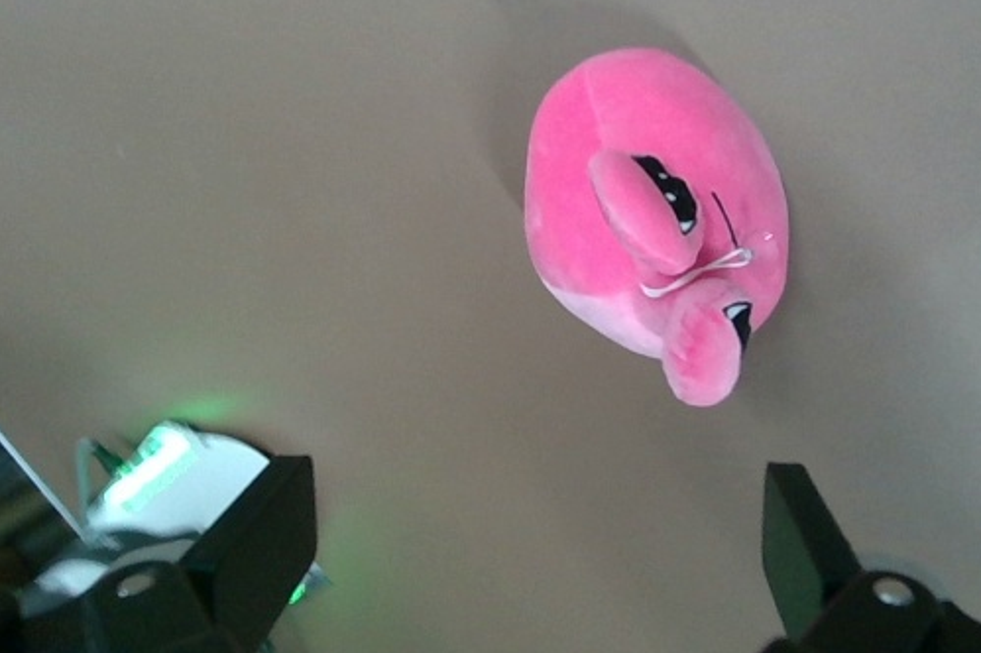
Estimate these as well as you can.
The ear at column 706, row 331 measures 0.035 m across.
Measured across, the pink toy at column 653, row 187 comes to 0.174 m.
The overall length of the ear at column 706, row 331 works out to 0.058 m.
